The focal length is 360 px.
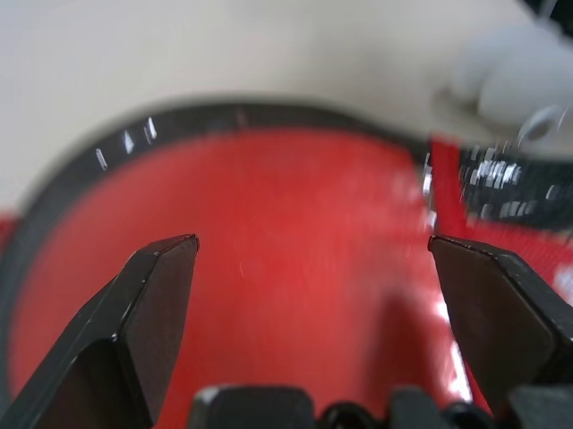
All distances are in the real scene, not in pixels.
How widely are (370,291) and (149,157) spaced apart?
11.5cm

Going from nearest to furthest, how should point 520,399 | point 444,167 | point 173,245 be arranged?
point 520,399 → point 173,245 → point 444,167

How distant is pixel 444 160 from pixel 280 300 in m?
0.088

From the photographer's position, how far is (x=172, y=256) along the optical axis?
0.081 m

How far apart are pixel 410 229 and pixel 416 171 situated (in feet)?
0.100

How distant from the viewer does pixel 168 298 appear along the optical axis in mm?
79

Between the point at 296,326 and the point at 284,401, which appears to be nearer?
the point at 284,401

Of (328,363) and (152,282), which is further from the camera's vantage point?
(328,363)

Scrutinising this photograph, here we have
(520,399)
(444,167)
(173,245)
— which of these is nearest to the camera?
(520,399)

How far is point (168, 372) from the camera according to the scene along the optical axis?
78 millimetres

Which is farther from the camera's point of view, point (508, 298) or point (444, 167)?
point (444, 167)

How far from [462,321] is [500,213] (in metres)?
0.064

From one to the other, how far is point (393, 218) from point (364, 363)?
53 millimetres

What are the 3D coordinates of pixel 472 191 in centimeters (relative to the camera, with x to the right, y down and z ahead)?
(7.0, -0.9, 13.3)

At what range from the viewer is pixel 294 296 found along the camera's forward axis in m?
0.113

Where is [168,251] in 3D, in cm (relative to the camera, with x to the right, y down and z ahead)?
(-2.6, 0.8, 8.0)

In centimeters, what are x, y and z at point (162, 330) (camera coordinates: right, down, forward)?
(-2.6, 2.4, 7.5)

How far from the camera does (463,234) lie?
0.123 m

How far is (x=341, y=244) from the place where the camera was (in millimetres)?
128

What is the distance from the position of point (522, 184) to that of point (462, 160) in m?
0.024

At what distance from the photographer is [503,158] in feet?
0.453

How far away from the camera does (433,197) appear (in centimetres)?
13.0

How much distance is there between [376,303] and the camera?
0.387 ft
